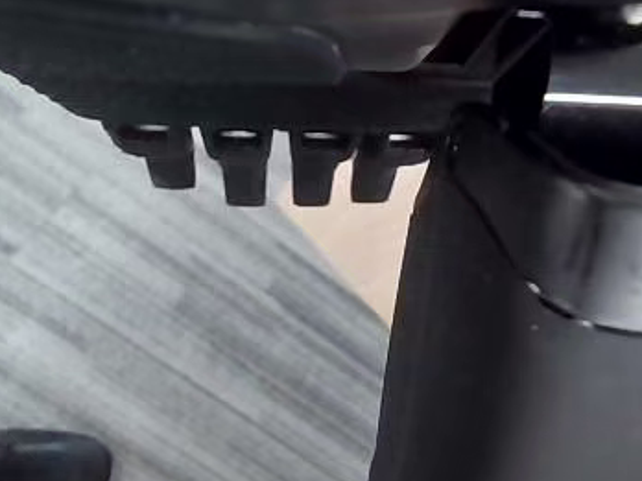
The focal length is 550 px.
Query: Please determine how far apart the spot at pixel [318, 111] and the spot at pixel [30, 371] are. Use mm. No need to be exact.
Result: ~557 mm
Query: From where the camera stands, is the spot at pixel [98, 82] or the spot at pixel [39, 140] closer?
Result: The spot at pixel [98, 82] is closest.
Query: What depth would a depth sensor at the camera report for the spot at pixel [371, 367] in mm? No need to be exact.
Result: The camera is 675 mm from the spot at pixel [371, 367].
Query: How far back from the lens is the spot at pixel [393, 82] in mm? No need to be exact.
Result: Approximately 81 mm.
Query: Of the spot at pixel [318, 111] and the spot at pixel [321, 404], which is a longer way from the camera?
Result: The spot at pixel [321, 404].
Query: What's the range from the camera to the spot at pixel [30, 371] in mm? No need to be exact.
Result: Looks like 545 mm.
Query: How far would I have to move to get from the spot at pixel [98, 82] to the spot at pixel [321, 404] in a straight line in mm? No need to be exact.
Result: Around 598 mm.
Query: How far is the spot at pixel [39, 140] away from the spot at pixel [393, 82] in mm? No need to be exact.
Result: That's roughly 636 mm.
